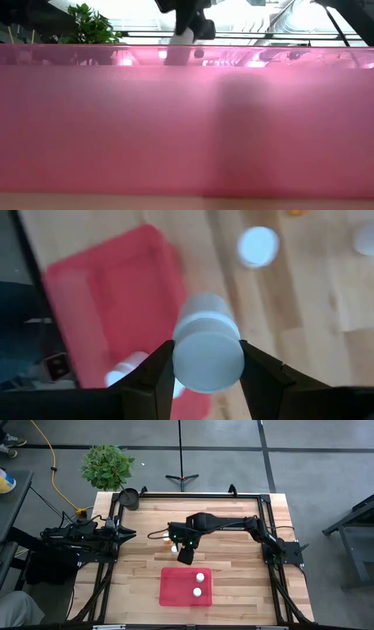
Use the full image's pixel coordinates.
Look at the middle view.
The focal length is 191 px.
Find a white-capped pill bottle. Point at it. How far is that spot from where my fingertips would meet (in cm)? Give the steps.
Where the fingertips would meet: pixel (207, 347), depth ≈ 10.9 cm
White-capped pill bottle: pixel (208, 353), depth ≈ 9.0 cm
Ahead = object depth − fingertip depth = 9.0 − 10.9 = -1.9 cm
Right of the fingertips ≈ -0.2 cm
Down from the fingertips ≈ -0.1 cm
Total distance = √(ahead² + right² + down²) = √((-1.9)² + (-0.2)² + (-0.1)²) = 1.9 cm
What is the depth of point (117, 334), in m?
0.333
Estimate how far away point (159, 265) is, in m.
0.293
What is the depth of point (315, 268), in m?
0.242
